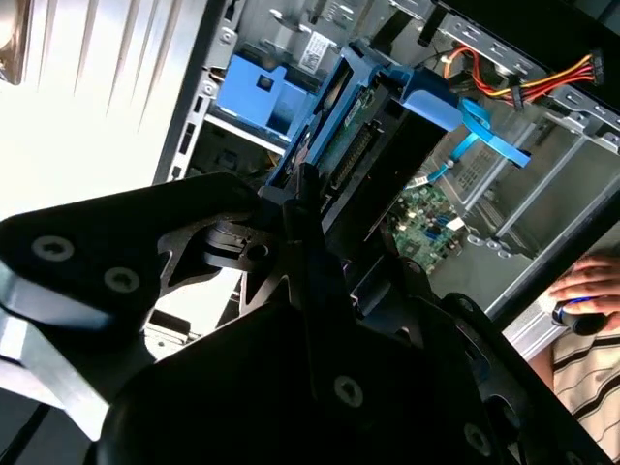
3D dist the spot at x=552, y=327 to the spot at x=30, y=433: 65.1 in.
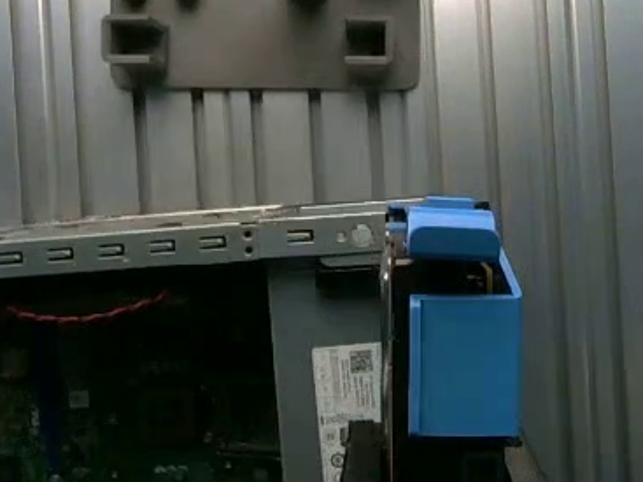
3D dist the spot at x=423, y=342 to the spot at x=514, y=128: 14.7 in.
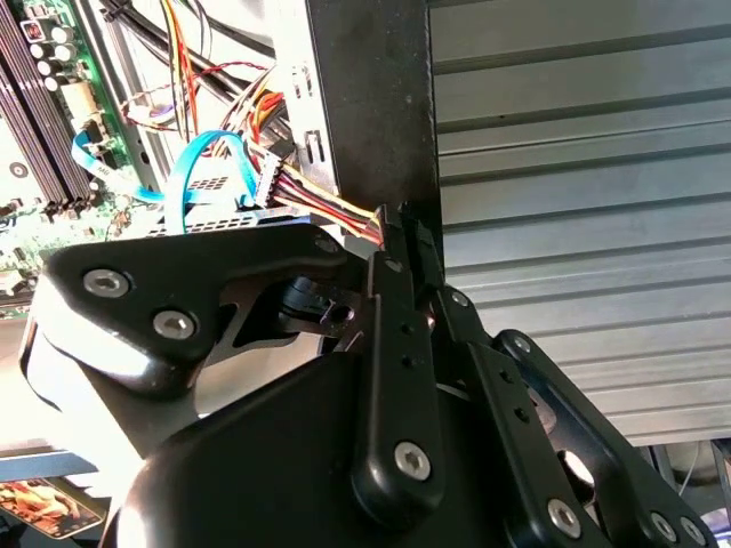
3D dist the spot at x=465, y=27 to the spot at x=345, y=403: 11.4 in.
